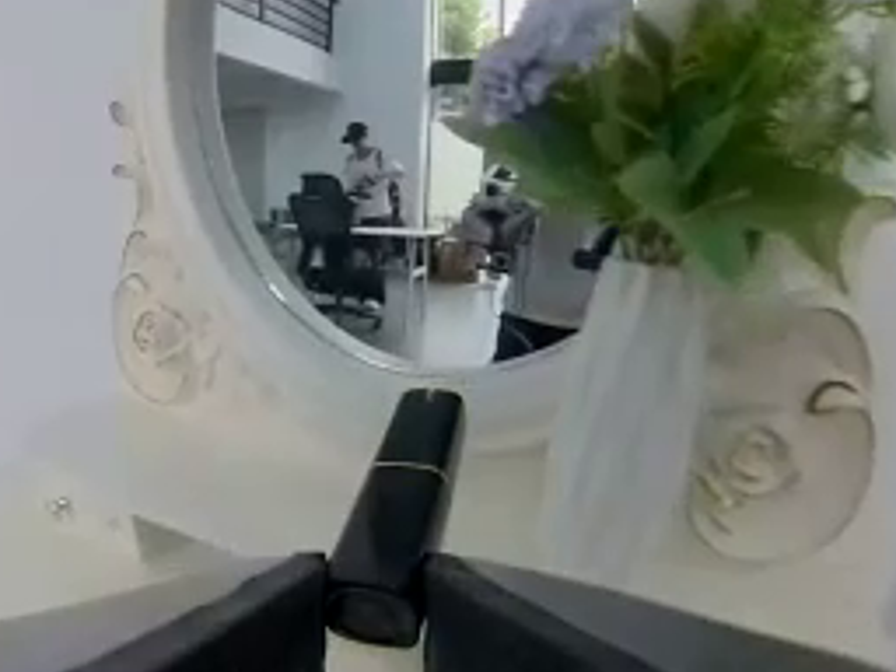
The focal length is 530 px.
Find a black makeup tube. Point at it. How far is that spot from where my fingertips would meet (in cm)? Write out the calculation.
Where the fingertips would meet: at (350, 548), depth ≈ 10.7 cm
Black makeup tube: at (397, 491), depth ≈ 11.8 cm
Forward = object depth − fingertip depth = 11.8 − 10.7 = 1.1 cm
Right of the fingertips ≈ 1.0 cm
Down from the fingertips ≈ -0.9 cm
Straight-line distance = √(forward² + right² + down²) = √(1.1² + 1.0² + (-0.9)²) = 1.7 cm
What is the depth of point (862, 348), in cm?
24.5
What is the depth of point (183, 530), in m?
0.363
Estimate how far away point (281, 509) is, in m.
0.389
